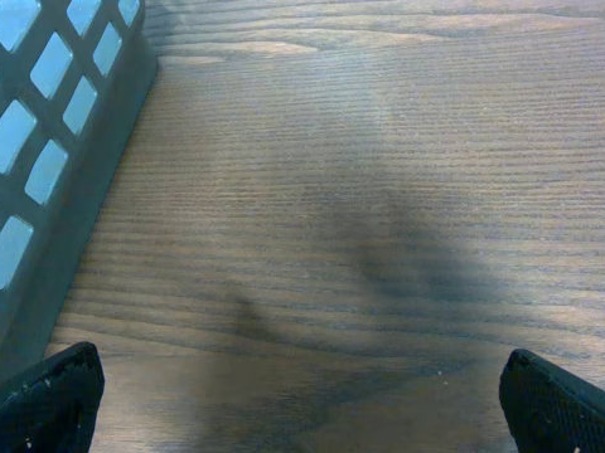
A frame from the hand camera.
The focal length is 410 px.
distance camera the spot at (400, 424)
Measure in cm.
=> 15.1 cm
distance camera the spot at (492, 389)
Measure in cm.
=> 15.2 cm
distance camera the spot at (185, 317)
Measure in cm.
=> 18.3 cm
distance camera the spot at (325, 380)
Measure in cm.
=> 16.2 cm
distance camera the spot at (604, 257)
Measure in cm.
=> 16.8 cm
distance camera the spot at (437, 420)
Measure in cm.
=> 15.0 cm
